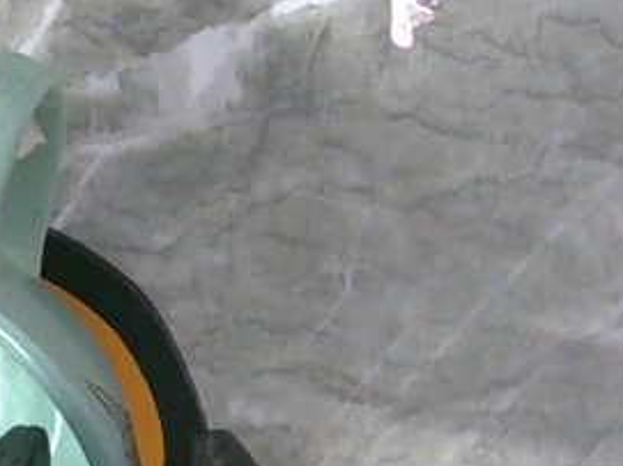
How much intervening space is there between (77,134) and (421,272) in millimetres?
63

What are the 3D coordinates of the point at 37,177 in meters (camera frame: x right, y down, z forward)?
(-0.036, -0.007, 0.129)

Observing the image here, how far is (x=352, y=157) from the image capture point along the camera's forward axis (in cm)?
16.7

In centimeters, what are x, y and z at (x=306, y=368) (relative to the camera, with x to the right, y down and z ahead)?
(-0.1, 2.4, 17.7)

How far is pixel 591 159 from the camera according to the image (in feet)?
0.546

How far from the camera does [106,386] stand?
0.121 m

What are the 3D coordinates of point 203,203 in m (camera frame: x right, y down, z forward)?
(-0.019, -0.005, 0.170)

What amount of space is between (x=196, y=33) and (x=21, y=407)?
7.2cm

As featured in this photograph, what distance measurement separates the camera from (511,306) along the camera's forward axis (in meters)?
0.173

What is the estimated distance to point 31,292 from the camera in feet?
0.389

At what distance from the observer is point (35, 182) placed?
12.8cm

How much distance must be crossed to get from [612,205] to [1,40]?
103 millimetres

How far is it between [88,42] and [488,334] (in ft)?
0.272

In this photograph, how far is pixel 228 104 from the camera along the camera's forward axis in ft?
0.545

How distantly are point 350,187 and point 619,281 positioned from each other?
4.6 centimetres

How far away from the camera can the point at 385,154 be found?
0.167 metres

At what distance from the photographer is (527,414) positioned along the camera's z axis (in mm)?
177
